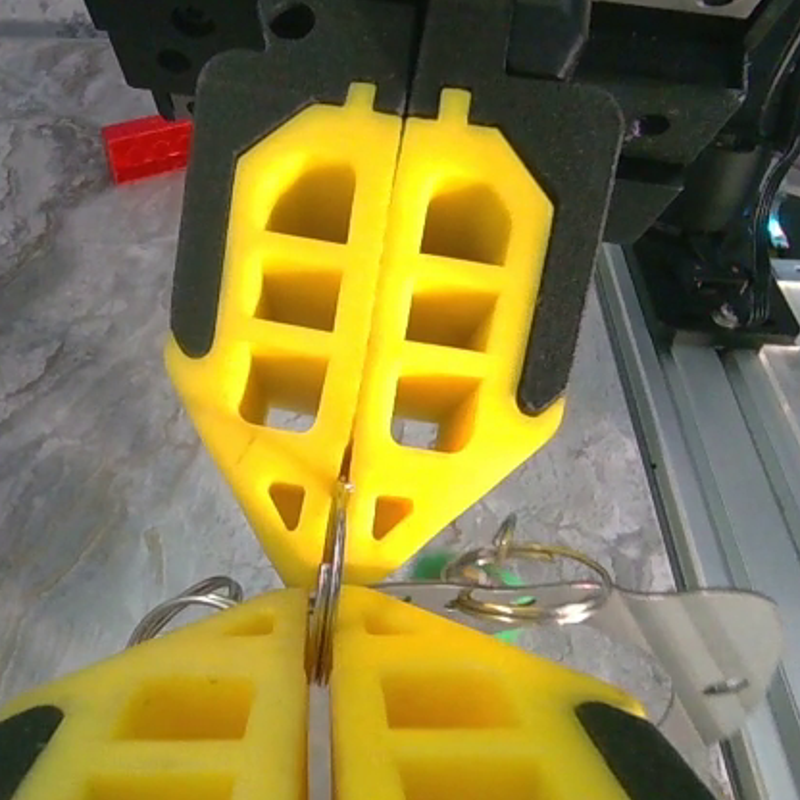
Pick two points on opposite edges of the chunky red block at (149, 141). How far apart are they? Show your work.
Real size ≈ 3.4 cm
Edge pixels: (144, 120), (157, 174)
Apparent size = √((157 − 144)² + (174 − 120)²) = 56 px
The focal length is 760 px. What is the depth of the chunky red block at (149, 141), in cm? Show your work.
Distance from the camera = focal length × real size / apparent size = 760 × 3.4 / 56 = 46.1 cm
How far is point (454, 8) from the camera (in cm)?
9.2
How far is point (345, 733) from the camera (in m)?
0.06
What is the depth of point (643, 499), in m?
0.31
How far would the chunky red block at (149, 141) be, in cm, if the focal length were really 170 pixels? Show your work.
Distance from the camera = focal length × real size / apparent size = 170 × 3.4 / 56 = 10.3 cm
